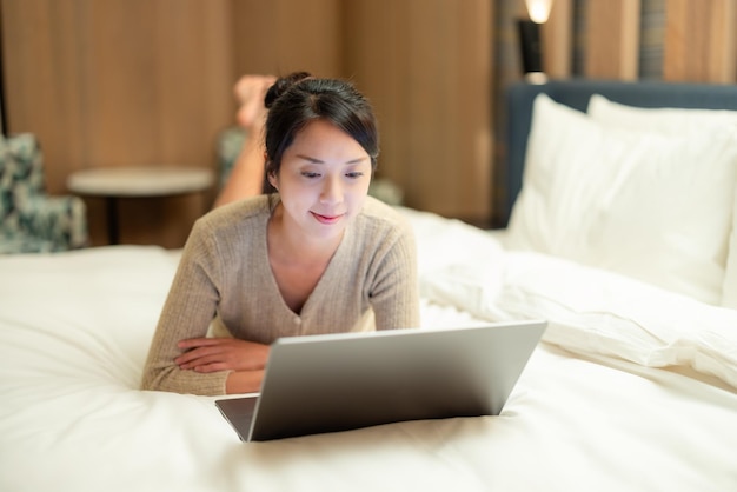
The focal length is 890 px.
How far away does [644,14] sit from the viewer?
9.41 feet

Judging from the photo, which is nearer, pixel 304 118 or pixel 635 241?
pixel 304 118

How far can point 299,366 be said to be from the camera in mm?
1145

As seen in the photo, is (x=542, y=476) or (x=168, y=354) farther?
(x=168, y=354)

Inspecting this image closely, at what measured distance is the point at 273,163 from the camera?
61.1 inches

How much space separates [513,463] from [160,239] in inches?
141

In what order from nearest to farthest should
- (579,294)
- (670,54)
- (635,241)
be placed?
(579,294)
(635,241)
(670,54)

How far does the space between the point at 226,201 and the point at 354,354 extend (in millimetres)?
1424

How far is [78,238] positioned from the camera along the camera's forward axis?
366 centimetres

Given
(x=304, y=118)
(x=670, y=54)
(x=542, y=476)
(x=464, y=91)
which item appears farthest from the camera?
(x=464, y=91)

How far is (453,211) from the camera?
4.05 metres

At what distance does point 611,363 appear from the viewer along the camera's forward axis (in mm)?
1598

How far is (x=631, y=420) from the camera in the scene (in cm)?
136

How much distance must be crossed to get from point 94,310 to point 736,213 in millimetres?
1450

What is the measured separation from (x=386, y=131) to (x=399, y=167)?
0.23 meters

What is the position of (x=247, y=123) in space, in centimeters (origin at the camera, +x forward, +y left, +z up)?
(271, 37, 38)

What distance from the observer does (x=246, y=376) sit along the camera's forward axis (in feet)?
5.17

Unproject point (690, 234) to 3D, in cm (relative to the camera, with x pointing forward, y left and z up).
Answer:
(199, -72, 3)

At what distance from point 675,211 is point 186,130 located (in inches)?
119

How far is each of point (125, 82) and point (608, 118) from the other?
2.62 meters

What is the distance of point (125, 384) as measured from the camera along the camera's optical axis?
67.5 inches

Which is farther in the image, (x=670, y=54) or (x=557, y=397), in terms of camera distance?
(x=670, y=54)

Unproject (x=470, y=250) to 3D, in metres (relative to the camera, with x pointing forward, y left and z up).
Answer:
(2.52, -0.29, -0.01)
